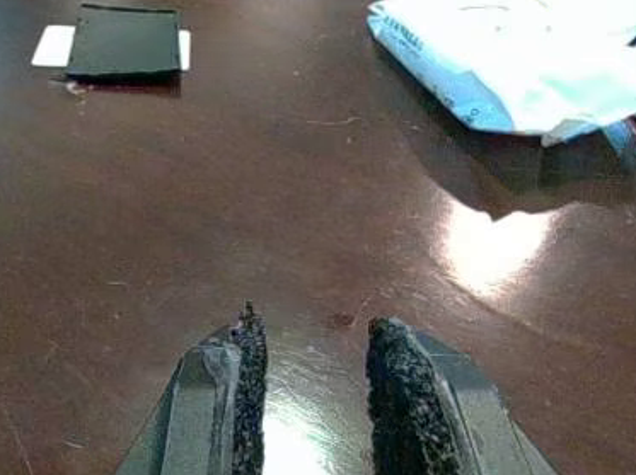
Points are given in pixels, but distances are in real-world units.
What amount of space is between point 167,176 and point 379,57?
19.6cm

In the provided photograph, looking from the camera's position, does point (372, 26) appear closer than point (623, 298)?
No

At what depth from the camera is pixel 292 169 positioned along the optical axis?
0.33 m

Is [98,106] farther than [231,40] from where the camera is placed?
No

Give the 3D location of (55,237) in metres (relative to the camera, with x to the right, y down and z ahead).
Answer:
(-0.104, 0.000, 0.263)

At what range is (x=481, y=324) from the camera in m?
0.26

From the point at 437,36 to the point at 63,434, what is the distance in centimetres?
29.4

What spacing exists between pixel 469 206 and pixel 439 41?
11.3cm

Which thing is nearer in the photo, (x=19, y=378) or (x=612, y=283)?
(x=19, y=378)

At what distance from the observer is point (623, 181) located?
0.36 meters

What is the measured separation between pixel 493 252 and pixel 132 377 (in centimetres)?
15.9

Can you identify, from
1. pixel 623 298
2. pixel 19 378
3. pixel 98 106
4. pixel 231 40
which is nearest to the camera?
pixel 19 378

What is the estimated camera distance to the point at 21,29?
422mm

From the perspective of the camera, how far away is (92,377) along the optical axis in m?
0.21

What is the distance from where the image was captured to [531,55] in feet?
1.25

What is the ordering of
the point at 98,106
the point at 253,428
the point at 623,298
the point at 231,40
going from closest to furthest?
the point at 253,428 → the point at 623,298 → the point at 98,106 → the point at 231,40

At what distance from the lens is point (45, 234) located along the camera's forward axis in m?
0.26

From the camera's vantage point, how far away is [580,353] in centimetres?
25.1

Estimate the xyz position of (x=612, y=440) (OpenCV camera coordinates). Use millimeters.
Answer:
(92, 64, 222)

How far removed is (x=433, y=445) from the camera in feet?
0.25

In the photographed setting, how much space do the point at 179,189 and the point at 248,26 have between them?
0.665ft

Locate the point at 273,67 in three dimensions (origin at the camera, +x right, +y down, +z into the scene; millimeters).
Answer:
(-28, -104, 425)

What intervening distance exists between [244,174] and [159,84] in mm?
105
